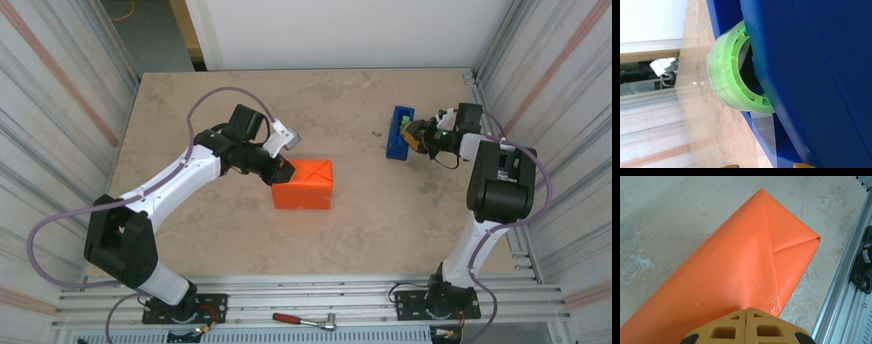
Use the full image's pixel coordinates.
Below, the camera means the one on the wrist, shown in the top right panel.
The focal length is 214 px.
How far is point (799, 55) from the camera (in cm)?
7.7
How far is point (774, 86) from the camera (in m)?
0.076
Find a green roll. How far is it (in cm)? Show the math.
Position in the image: (737, 68)
Edge pixels: (721, 35), (747, 111)
Size in pixels = √((747 - 721)² + (111 - 35)²) = 80 px
True size ≈ 3.3 cm
Depth = focal length × true size / size in pixels = 214 × 3.3 / 80 = 8.8 cm
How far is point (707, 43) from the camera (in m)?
0.364
